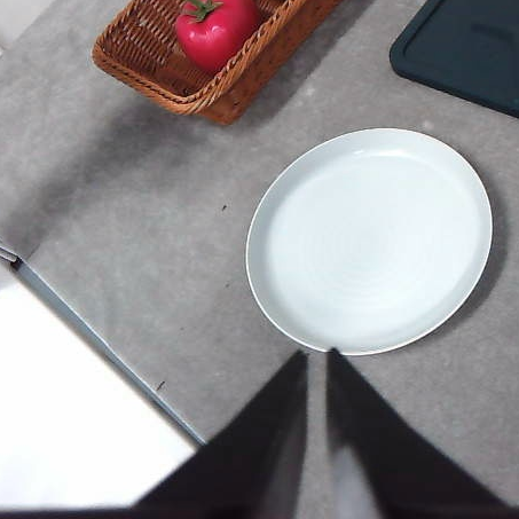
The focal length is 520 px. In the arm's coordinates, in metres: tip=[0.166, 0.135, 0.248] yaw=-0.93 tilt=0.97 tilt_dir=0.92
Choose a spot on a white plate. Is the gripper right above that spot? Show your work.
White plate: at (369, 238)
Where the gripper would land: (456, 480)
Gap right in the picture ≈ -0.041 m
Gap up in the picture ≈ 0.167 m
Picture right, in the arm's axes = (cos(yaw), sin(yaw)) = (cos(-0.93), sin(-0.93)) = (0.598, -0.802)
Picture up, in the arm's axes = (-sin(yaw), cos(yaw)) = (0.802, 0.598)
Move = gap right × picture right + gap up × picture up = -0.041 × (0.598, -0.802) + 0.167 × (0.802, 0.598) = (0.109, 0.133) m
Target = tip + move = (0.166, 0.135) + (0.109, 0.133) = (0.275, 0.268) m
Distance to move = √(0.109² + 0.133²) = 0.172 m
Lined up (within 0.02 m)? 0.172 ≥ 0.02, so no
